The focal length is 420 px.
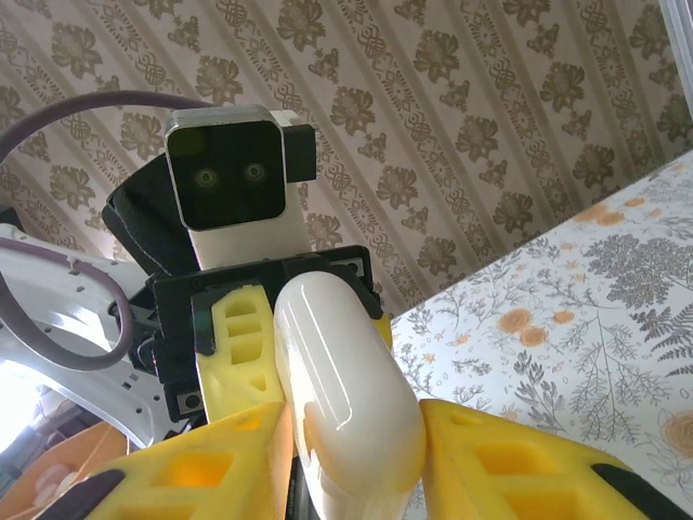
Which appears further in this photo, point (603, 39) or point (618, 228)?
point (603, 39)

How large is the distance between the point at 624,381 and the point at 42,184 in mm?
792

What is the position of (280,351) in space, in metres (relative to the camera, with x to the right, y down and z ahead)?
(-0.017, 0.023, 0.106)

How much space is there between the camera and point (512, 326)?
0.494 meters

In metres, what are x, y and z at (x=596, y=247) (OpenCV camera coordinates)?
(0.309, -0.015, 0.527)

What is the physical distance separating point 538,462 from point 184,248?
0.210 m

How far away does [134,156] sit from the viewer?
632 millimetres

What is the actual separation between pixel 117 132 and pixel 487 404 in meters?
0.618

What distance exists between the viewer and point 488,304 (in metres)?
0.554

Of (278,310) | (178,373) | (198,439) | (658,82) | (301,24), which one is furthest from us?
(658,82)

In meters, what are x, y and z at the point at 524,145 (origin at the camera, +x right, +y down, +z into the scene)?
(0.272, -0.177, 0.654)

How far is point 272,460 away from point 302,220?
12.5 cm

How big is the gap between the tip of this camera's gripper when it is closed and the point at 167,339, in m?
0.106

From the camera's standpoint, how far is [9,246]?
0.315 meters

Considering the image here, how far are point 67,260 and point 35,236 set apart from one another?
0.460 m

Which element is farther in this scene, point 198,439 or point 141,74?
point 141,74

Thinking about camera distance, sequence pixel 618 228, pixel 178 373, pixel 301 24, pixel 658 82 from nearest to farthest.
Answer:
1. pixel 178 373
2. pixel 618 228
3. pixel 301 24
4. pixel 658 82

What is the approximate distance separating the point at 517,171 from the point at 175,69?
53.2cm

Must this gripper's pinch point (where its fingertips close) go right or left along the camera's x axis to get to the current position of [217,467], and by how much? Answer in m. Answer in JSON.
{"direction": "left", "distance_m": 0.024}

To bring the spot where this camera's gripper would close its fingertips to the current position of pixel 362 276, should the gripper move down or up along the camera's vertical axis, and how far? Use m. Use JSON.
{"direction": "up", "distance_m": 0.028}

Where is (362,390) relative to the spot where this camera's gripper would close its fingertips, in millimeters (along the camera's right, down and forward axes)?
(1, -12, -17)

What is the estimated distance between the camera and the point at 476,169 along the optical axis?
66.4cm

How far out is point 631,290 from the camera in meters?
0.438

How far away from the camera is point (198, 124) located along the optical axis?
0.146 metres

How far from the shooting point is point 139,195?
23.0cm

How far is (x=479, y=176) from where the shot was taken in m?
0.668
